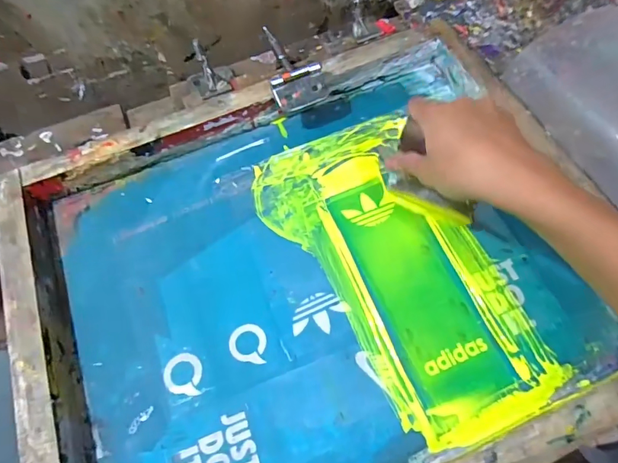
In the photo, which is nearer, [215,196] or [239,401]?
[239,401]

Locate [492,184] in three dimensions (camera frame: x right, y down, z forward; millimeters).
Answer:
(131, -34, 310)

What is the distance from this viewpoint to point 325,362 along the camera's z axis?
1.310ft

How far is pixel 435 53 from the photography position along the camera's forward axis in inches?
21.28

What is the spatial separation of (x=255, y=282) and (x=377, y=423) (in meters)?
0.174

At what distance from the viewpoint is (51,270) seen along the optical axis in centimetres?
45.8

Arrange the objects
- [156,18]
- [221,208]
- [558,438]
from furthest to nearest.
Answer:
[156,18] → [221,208] → [558,438]

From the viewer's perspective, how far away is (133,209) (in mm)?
494

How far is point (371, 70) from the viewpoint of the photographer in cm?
52.8

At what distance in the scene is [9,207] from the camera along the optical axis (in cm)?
46.2

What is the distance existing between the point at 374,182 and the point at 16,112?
47.7cm

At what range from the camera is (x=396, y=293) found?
421mm

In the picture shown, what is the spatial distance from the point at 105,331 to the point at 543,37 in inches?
24.81

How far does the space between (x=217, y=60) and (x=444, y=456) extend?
1.795 feet

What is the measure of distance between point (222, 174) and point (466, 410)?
13.53 inches

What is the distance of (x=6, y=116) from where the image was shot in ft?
1.916

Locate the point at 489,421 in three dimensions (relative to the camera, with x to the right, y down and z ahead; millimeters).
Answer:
(152, 160, 365)

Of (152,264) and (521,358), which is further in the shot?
(152,264)

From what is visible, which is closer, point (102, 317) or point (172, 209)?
point (102, 317)

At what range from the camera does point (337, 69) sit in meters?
0.517

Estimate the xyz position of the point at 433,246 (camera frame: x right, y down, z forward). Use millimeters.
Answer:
(126, 15, 441)

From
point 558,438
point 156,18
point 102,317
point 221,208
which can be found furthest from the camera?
point 156,18

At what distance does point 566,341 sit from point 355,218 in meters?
0.229
